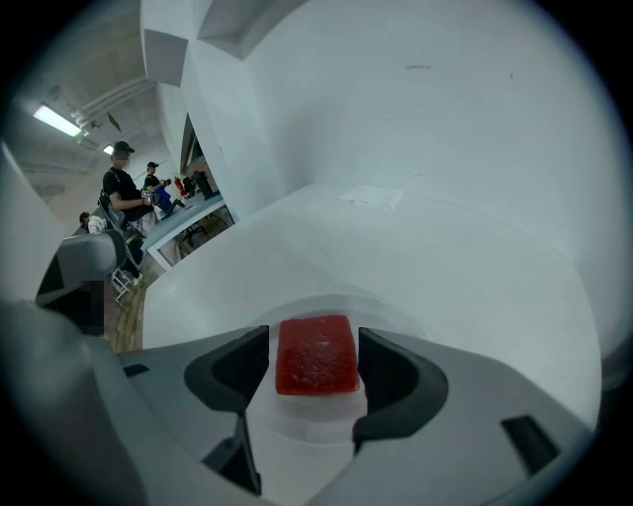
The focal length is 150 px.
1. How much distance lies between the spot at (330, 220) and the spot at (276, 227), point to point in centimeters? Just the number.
11.9
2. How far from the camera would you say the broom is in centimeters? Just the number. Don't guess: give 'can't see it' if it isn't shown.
can't see it
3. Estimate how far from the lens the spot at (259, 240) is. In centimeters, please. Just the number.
29.4
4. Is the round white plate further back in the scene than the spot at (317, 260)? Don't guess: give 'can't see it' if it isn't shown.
nope
